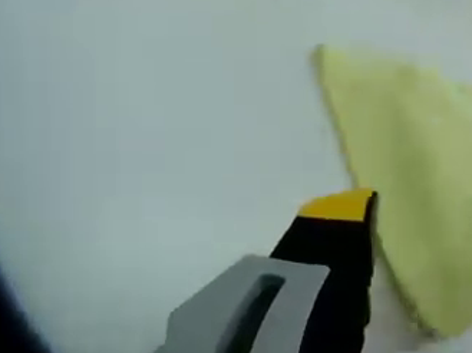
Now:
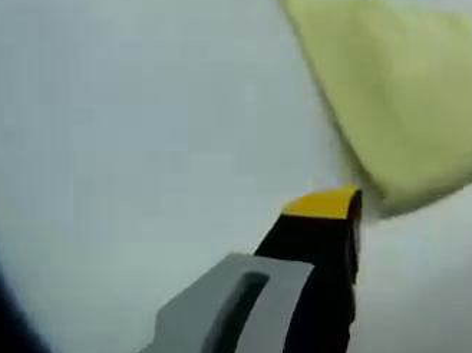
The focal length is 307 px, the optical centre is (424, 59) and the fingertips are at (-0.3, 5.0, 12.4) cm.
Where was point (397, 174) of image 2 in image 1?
[421, 278]
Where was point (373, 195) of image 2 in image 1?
[399, 311]
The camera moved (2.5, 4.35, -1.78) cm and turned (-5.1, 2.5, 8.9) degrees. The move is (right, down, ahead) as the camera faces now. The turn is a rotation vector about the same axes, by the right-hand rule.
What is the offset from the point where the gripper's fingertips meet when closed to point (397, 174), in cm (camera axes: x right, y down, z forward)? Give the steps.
In image 1: (421, 278)
Lens distortion: too large to triangulate
Depth ≈ 16.2 cm
Right of the camera ≈ -1.5 cm
Down from the camera ≈ 6.4 cm
Offset = (right, down, depth) - fingertips = (-1.5, 6.4, 16.2) - (-0.3, 5.0, 12.4) = (-1.2, 1.4, 3.8) cm
Between the fingers? no
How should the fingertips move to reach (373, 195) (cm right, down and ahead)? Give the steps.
In image 1: (399, 311)
Lens distortion: too large to triangulate
Depth ≈ 14.6 cm
Right of the camera ≈ -2.6 cm
Down from the camera ≈ 7.0 cm
Offset = (right, down, depth) - fingertips = (-2.6, 7.0, 14.6) - (-0.3, 5.0, 12.4) = (-2.3, 2.0, 2.2) cm
Between the fingers? no
